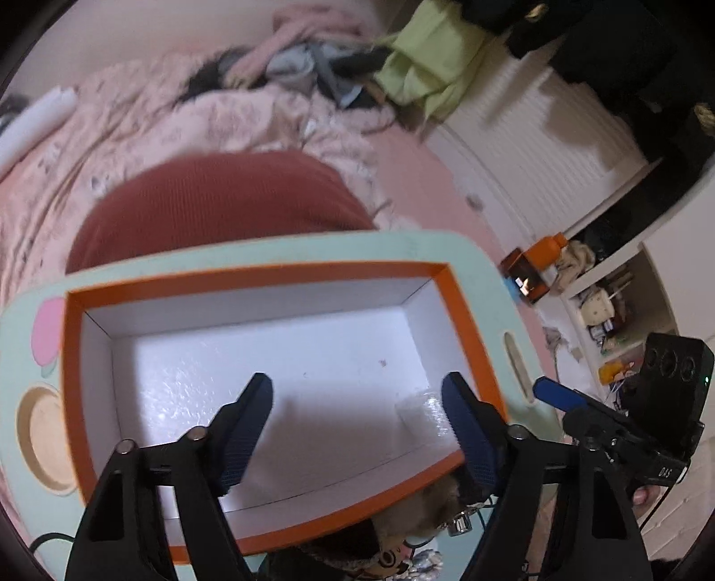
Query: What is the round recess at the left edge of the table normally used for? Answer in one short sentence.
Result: It is normally used to hold a cup or drink.
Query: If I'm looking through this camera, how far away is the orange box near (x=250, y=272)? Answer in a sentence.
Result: It's about 0.134 m away.
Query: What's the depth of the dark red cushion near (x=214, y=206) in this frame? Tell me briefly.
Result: Somewhere near 0.201 m.
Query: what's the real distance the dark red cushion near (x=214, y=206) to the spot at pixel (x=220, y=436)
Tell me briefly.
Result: About 0.197 m, straight-line.
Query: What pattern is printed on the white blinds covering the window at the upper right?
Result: The blinds have no printed pattern; they are plain with horizontal slats.
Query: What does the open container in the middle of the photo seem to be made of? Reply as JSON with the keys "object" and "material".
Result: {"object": "open container", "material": "cardboard"}
